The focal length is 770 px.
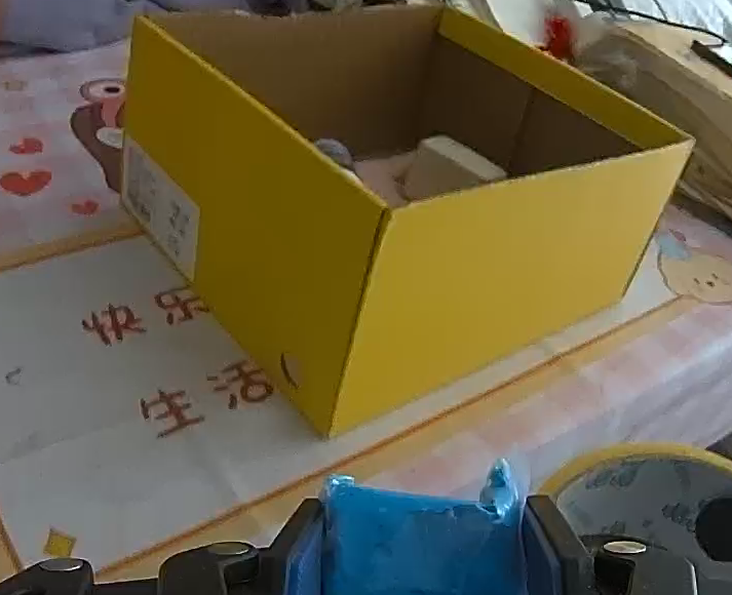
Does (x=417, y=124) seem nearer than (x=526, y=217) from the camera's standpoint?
No

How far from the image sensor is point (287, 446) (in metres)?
0.323

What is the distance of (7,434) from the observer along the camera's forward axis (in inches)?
11.55

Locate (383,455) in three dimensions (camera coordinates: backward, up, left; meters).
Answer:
(-0.329, -0.069, -0.007)

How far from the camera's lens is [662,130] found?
41.3 centimetres

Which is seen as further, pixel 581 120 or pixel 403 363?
pixel 581 120

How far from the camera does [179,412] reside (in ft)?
1.067

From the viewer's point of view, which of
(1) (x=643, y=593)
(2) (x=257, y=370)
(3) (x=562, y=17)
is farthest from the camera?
(3) (x=562, y=17)

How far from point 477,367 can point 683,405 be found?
17.3cm

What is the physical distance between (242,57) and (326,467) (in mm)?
250

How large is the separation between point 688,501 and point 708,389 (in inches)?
12.24

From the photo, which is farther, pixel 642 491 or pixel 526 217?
pixel 526 217

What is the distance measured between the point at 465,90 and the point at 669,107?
0.823 feet

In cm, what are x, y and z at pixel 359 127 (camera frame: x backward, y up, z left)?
(-53.0, 11.9, 0.5)

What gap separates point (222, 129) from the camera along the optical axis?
1.090 ft

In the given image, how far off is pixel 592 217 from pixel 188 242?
203 mm

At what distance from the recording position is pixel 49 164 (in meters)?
0.463

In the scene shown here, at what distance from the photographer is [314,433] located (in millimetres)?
331

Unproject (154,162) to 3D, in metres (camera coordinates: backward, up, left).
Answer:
(-0.392, 0.071, 0.112)

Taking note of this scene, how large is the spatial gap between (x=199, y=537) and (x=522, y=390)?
0.182 m

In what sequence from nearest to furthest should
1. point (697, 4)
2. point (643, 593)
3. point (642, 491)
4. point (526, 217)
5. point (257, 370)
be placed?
point (643, 593), point (642, 491), point (526, 217), point (257, 370), point (697, 4)

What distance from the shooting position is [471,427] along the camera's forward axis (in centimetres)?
35.4

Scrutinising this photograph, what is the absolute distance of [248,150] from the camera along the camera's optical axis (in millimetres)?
318
